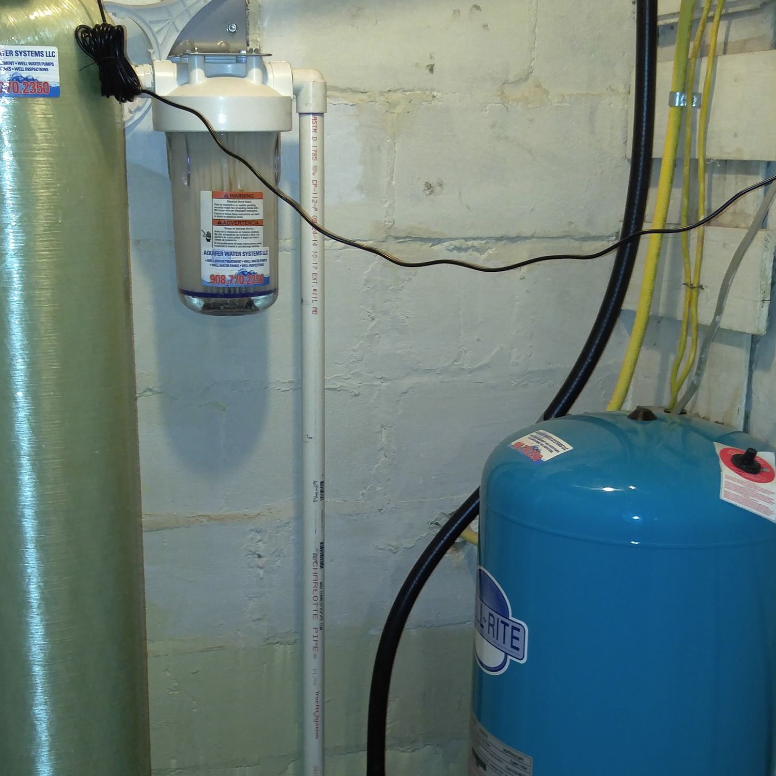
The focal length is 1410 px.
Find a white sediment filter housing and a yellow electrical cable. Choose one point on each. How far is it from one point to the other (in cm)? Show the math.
White sediment filter housing: at (220, 176), depth ≈ 173.8 cm
Yellow electrical cable: at (704, 110), depth ≈ 186.2 cm
Gap in the image plane ≈ 64.0 cm
Depth gap = 186.2 - 173.8 = 12.4 cm
Straight-line distance = √(gap in the image plane² + depth gap²) = √(64.0² + 12.4²) = 65.2 cm
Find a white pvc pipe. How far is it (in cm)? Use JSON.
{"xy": [310, 434], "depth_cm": 192.6}
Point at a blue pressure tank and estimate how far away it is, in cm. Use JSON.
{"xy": [629, 681], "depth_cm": 159.9}
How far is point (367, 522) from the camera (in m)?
2.061
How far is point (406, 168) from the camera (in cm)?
193.7
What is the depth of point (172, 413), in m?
1.929
